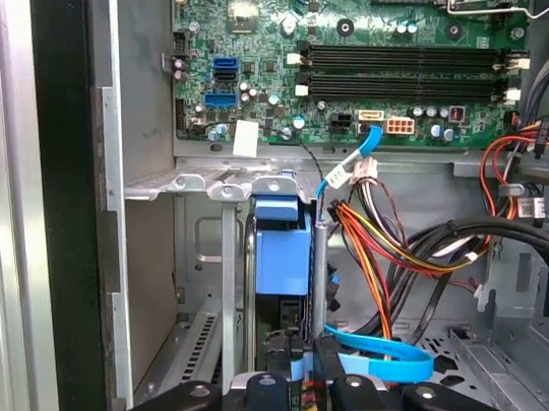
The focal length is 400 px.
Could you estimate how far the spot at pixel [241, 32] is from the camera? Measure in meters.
roughly 0.278 meters
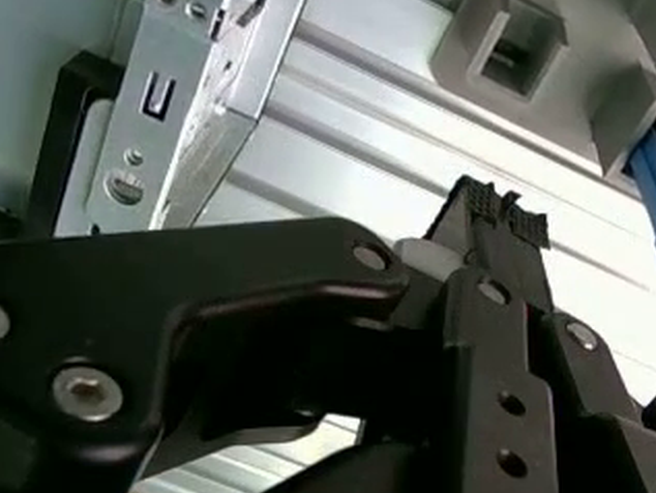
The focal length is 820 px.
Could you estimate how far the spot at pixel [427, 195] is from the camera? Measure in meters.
roughly 0.388 meters
